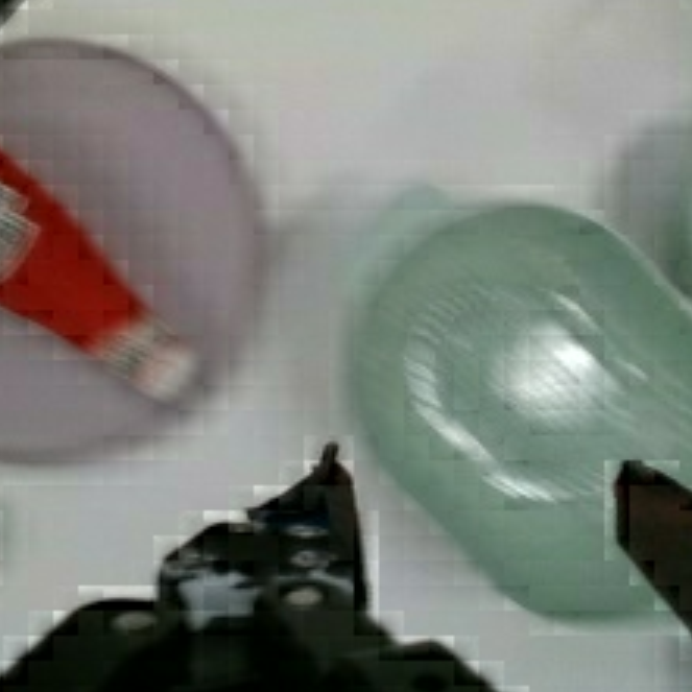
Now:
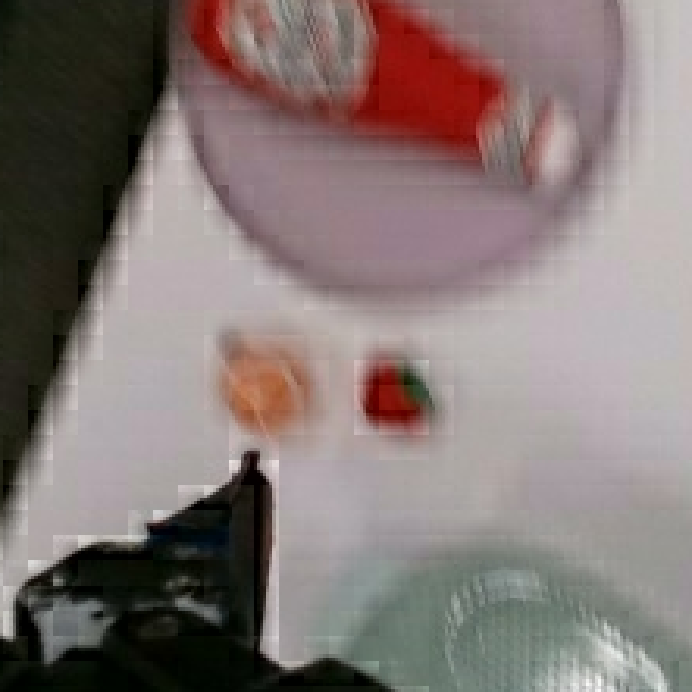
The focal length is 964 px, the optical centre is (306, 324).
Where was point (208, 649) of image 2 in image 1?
on the gripper
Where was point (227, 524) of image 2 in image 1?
on the gripper
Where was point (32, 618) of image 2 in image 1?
on the gripper
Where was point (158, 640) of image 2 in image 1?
on the gripper
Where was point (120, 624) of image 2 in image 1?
on the gripper
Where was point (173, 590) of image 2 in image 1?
on the gripper
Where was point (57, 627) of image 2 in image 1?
on the gripper
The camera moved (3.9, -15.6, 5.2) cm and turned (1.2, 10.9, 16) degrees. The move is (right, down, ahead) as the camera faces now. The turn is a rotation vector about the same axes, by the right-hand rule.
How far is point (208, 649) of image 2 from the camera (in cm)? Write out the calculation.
Match in image 1: it moves with the camera, so can't triangulate
Depth by eye ≈ 9.8 cm
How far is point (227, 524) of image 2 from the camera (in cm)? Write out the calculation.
Match in image 1: it moves with the camera, so can't triangulate
Depth by eye ≈ 13.2 cm
